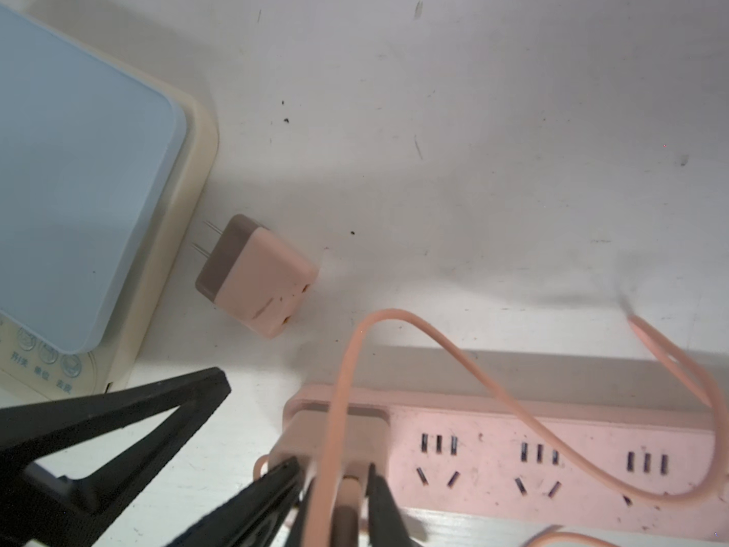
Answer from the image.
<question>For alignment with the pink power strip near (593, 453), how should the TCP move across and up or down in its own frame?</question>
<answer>It's 10.3 cm to the right and 3.1 cm down in the gripper's frame.</answer>
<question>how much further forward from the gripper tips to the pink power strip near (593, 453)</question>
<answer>Roughly 4.1 cm ahead of the tips.</answer>
